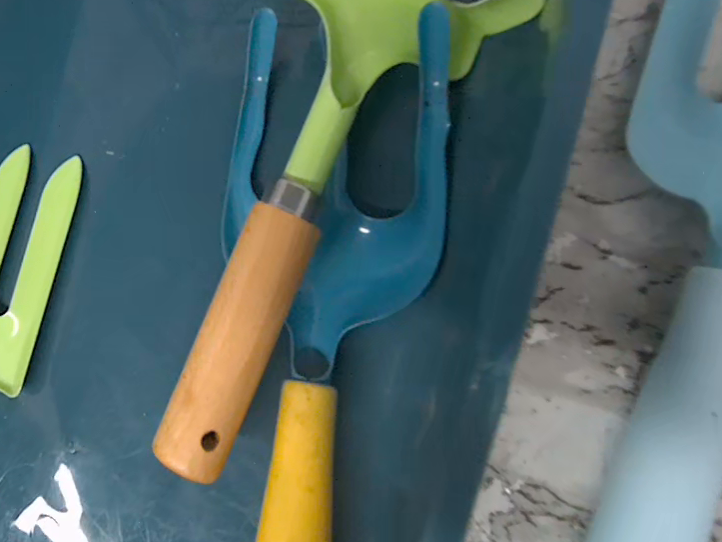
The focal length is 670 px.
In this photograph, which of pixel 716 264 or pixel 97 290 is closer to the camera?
pixel 716 264

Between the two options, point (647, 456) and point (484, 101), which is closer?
point (647, 456)

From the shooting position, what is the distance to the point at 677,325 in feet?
0.686

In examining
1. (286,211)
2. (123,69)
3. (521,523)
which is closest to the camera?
(286,211)

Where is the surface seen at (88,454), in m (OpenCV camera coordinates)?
(-0.098, 0.062, 0.228)

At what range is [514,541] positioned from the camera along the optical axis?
0.221m

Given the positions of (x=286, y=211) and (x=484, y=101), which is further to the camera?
(x=484, y=101)

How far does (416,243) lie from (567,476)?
0.244ft

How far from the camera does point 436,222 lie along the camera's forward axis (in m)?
0.222

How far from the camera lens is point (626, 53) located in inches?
9.20

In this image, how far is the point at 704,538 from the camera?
0.202m

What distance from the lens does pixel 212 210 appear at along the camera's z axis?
0.234 meters

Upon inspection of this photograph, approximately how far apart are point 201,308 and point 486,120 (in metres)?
0.107

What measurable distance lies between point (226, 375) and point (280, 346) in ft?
0.119

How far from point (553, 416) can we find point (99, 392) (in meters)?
0.146

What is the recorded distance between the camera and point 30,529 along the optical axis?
0.745 feet

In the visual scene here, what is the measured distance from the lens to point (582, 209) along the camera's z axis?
0.230 m

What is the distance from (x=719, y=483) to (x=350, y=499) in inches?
3.63

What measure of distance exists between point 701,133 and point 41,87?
219 millimetres

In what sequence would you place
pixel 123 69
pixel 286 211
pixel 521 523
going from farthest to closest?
pixel 123 69
pixel 521 523
pixel 286 211

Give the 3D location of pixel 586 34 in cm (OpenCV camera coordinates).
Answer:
(4.5, -4.8, 16.4)

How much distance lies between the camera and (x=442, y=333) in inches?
8.63

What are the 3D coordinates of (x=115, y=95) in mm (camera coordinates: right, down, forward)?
(-94, -63, 242)
